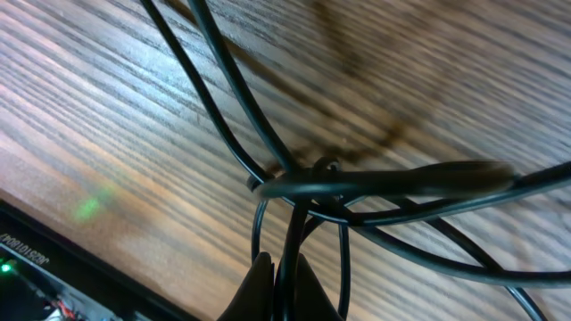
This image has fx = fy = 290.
> quick q: pixel (331, 299) farther from cam than pixel (561, 146)?
Yes
> quick q: pixel (563, 150) farther from cam than pixel (353, 285)?
No
> Along the viewing direction, how far away is pixel (202, 13)?
Approx. 87 millimetres
> Give the 3D distance separating pixel (561, 146) and pixel (353, 285).
Approx. 97 millimetres
> i need the depth for pixel (416, 43)
Approx. 73 millimetres
